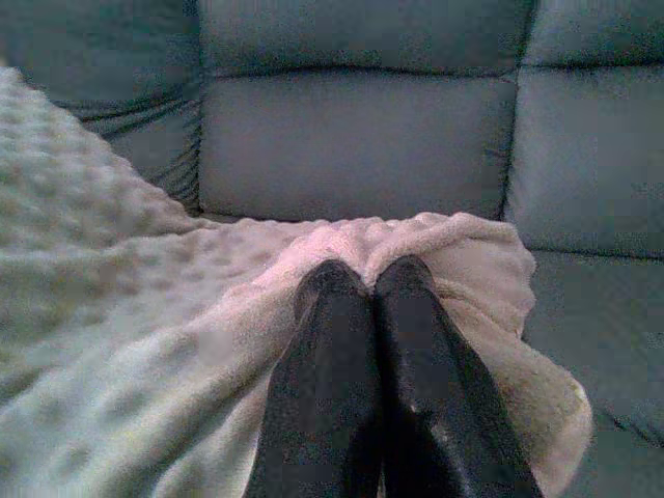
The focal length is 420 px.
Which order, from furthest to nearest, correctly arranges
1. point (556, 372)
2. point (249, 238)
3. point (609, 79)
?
point (609, 79)
point (249, 238)
point (556, 372)

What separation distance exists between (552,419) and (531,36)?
690 millimetres

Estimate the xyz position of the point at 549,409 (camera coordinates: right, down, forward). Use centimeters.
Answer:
(4.3, 3.3, 8.3)

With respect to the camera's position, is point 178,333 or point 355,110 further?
point 355,110

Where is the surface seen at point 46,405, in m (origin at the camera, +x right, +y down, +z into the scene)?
(-0.070, 0.039, 0.102)

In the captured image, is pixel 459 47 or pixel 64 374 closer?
pixel 64 374

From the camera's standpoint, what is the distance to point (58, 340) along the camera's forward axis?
12.4 centimetres

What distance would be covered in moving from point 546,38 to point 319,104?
1.171 feet

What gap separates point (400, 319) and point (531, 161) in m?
0.67

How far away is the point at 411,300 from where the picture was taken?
3.01 inches

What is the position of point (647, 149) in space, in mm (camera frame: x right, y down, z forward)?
(453, -136, 596)

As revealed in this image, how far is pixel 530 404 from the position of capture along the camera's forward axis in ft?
0.28

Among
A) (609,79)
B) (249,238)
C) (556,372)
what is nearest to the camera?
(556,372)

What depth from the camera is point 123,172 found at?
216 millimetres

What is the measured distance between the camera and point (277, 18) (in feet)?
2.15

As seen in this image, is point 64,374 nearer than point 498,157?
Yes

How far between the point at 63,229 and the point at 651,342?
589 millimetres

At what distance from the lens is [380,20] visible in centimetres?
62.9

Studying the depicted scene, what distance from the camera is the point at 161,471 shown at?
88 mm

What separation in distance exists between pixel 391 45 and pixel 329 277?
25.73 inches

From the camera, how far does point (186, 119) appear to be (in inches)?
30.64

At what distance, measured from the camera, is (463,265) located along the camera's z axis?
0.12 meters

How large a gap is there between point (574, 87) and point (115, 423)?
730mm
